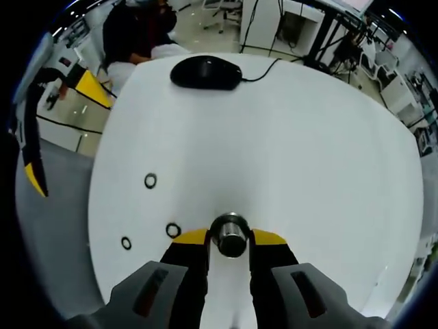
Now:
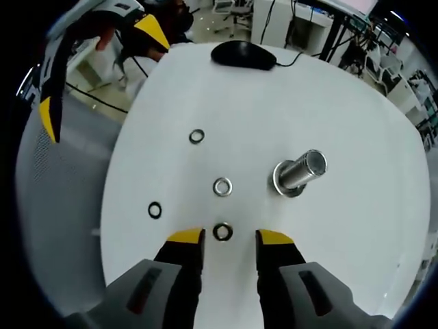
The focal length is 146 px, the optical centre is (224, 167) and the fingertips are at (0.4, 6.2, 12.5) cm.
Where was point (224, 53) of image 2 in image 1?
[184, 73]
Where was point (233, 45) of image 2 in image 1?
[195, 63]
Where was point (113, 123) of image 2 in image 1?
[87, 159]
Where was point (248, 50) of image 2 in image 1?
[211, 68]
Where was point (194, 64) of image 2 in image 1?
[153, 87]
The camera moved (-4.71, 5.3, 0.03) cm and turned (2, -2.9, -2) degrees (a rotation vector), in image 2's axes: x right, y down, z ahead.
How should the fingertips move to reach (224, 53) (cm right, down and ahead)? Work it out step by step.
Same point in image 1: (184, 73)
Lens distortion: too large to triangulate
Estimated depth ≈ 18.5 cm
Right of the camera ≈ 0.0 cm
Down from the camera ≈ -18.8 cm
Offset = (right, down, depth) - fingertips = (0.0, -18.8, 18.5) - (0.4, 6.2, 12.5) = (-0.4, -25.0, 6.0) cm
Between the fingers? no
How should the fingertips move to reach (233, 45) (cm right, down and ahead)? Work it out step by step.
Same point in image 1: (195, 63)
Lens distortion: too large to triangulate
Estimated depth ≈ 17.8 cm
Right of the camera ≈ 1.5 cm
Down from the camera ≈ -20.2 cm
Offset = (right, down, depth) - fingertips = (1.5, -20.2, 17.8) - (0.4, 6.2, 12.5) = (1.1, -26.4, 5.3) cm
Between the fingers? no
